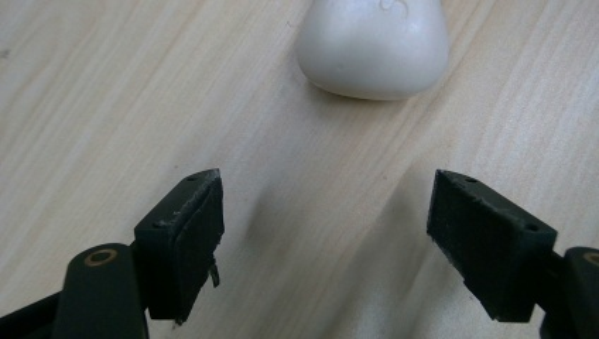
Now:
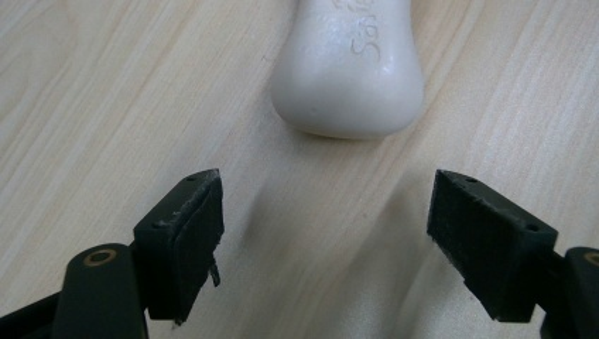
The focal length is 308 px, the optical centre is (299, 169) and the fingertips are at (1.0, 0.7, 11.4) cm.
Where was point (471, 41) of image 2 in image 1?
[496, 9]
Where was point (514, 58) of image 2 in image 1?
[540, 26]
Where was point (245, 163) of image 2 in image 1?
[266, 125]
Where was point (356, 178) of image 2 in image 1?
[376, 142]
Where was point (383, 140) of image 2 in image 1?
[406, 103]
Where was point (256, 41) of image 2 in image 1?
[280, 7]
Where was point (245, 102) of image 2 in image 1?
[268, 66]
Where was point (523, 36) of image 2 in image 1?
[550, 4]
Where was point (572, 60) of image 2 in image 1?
out of view
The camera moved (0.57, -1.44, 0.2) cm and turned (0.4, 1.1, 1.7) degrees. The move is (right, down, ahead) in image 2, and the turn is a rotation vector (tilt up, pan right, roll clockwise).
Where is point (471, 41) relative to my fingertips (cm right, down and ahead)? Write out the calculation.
Same point in image 1: (496, 9)
Lens distortion: small
Without the rotation = (496, 9) rotated by (-0.4, -1.1, -1.7) degrees = (482, 8)
Shift in y = 8 - 41 = -33 px
Pixels from centre = 8 - 169 = -161 px
Depth = (focal length * move down - pixels from centre * move ahead) / shift = (308 * (-1.44) - (-161) * 0.2) / (-33) = (-443.52 - (-32.2)) / (-33) = -411.32 / (-33) = 12.5 cm
Right of the camera = (x - centre x) * depth / focal length = (471 - 299) * 12.5 / 308 = 7.0 cm
Down from the camera = (y - centre y) * depth / focal length = (41 - 169) * 12.5 / 308 = -5.2 cm
From the fingertips = (right, down, depth) - fingertips = (7.0, -5.2, 12.5) - (1.0, 0.7, 11.4) = (6.0, -5.9, 1.1) cm
Is that point where the fingertips would close? no
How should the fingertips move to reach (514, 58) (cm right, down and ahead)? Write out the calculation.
Same point in image 1: (540, 26)
Lens distortion: small
Without the rotation = (540, 26) rotated by (-0.4, -1.1, -1.7) degrees = (526, 24)
Shift in y = 24 - 58 = -34 px
Pixels from centre = 24 - 169 = -145 px
Depth = (focal length * move down - pixels from centre * move ahead) / shift = (308 * (-1.44) - (-145) * 0.2) / (-34) = (-443.52 - (-29)) / (-34) = -414.52 / (-34) = 12.2 cm
Right of the camera = (x - centre x) * depth / focal length = (514 - 299) * 12.2 / 308 = 8.5 cm
Down from the camera = (y - centre y) * depth / focal length = (58 - 169) * 12.2 / 308 = -4.4 cm
From the fingertips = (right, down, depth) - fingertips = (8.5, -4.4, 12.2) - (1.0, 0.7, 11.4) = (7.5, -5.1, 0.8) cm
Is that point where the fingertips would close? no
